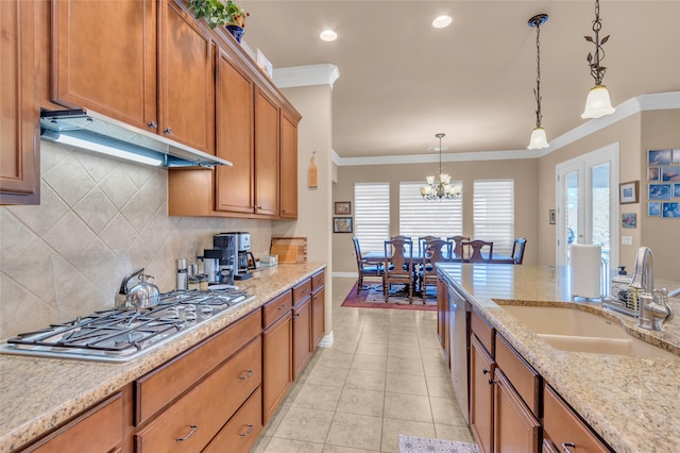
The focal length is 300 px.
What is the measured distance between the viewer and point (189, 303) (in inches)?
59.7

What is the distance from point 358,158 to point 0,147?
23.1ft

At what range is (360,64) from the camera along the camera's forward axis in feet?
10.4

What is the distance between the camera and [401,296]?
5.54 metres

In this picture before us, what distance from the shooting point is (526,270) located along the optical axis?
2.74m

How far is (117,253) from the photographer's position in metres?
1.53

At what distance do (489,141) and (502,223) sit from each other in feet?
6.49

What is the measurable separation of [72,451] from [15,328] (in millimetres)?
659

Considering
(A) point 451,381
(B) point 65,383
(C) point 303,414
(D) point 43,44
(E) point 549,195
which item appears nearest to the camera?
(B) point 65,383

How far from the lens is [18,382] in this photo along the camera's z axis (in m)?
0.80

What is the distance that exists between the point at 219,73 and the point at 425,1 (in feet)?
5.28

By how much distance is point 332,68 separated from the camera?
321 cm

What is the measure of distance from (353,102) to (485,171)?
431 cm

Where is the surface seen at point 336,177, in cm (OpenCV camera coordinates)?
(-9, -123, 757)

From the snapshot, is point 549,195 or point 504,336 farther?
point 549,195

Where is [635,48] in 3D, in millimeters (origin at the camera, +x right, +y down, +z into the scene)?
(2809, -1689, 2887)

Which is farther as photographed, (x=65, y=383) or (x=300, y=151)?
(x=300, y=151)

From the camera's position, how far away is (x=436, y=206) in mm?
7215

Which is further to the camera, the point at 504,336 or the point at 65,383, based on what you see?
the point at 504,336

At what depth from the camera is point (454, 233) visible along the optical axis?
7.15 m

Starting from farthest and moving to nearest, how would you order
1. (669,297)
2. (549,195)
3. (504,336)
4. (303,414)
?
(549,195)
(303,414)
(669,297)
(504,336)

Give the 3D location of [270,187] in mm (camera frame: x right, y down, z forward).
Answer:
(-611, -340, 2670)

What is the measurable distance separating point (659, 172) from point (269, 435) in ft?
17.5
